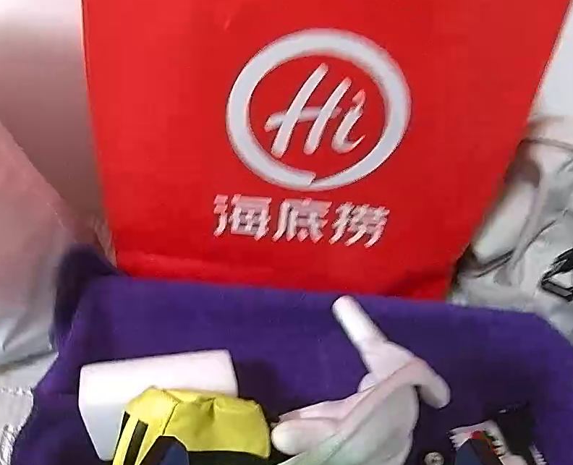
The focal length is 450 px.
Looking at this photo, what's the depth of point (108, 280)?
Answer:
About 0.269 meters.
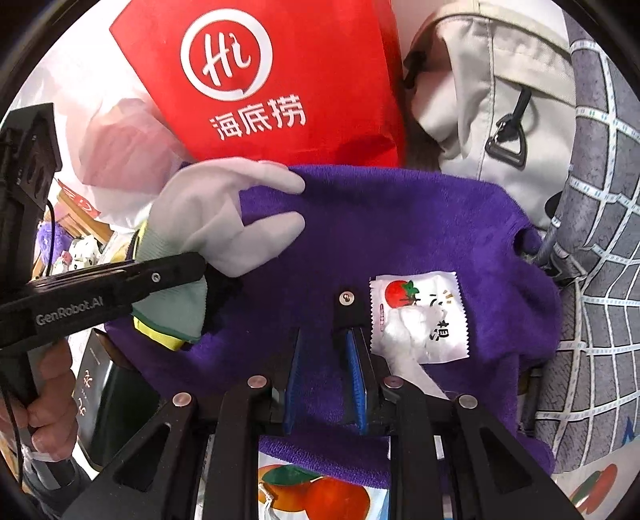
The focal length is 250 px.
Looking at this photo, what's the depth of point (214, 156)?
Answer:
About 0.225 meters.
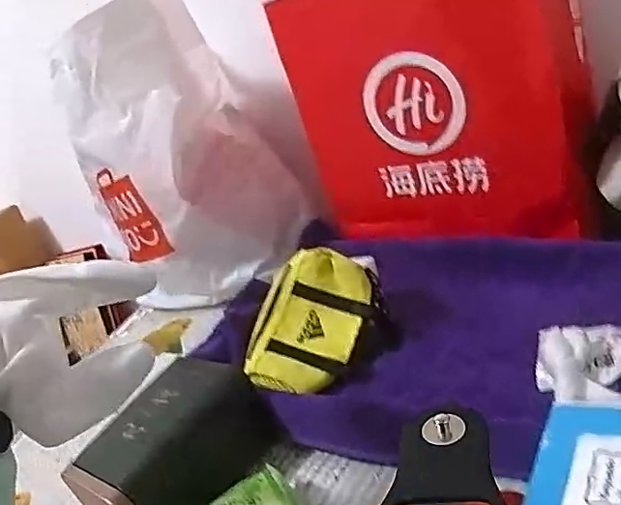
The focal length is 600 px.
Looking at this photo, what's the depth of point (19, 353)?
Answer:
About 0.230 meters.
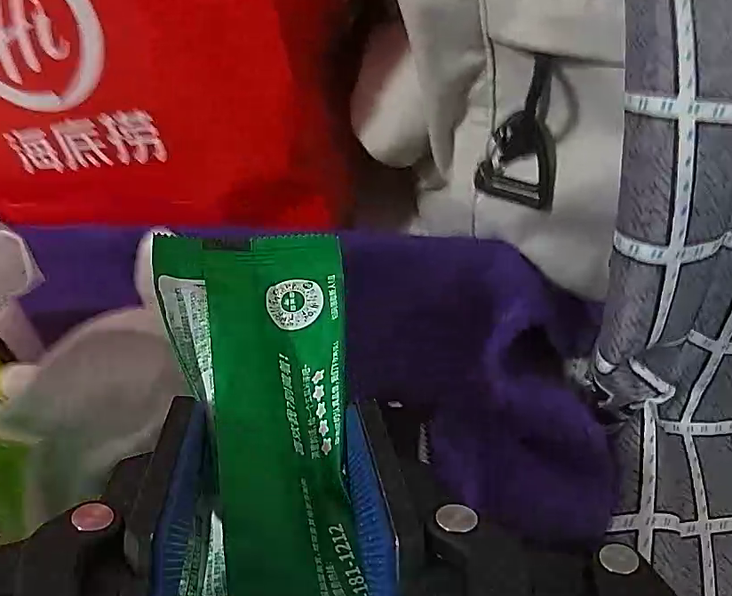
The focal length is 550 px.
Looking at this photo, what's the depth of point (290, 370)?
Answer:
About 0.128 meters.
